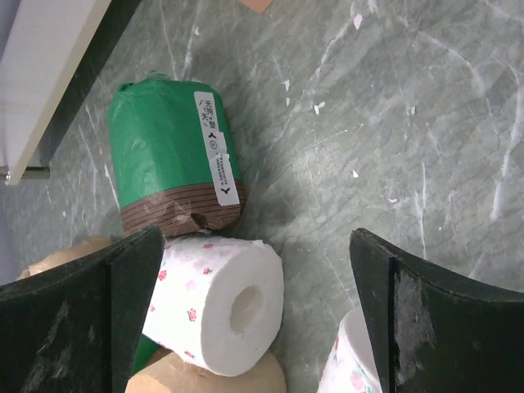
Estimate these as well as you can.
If this photo were flipped left to right, which half would the plain tan roll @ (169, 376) appear in, left or right?
[A] right
[B] left
[A] right
If I crop the image to keep only what lies left of the gripper, will the plain tan roll still be in the crop?
[A] yes
[B] no
[A] yes
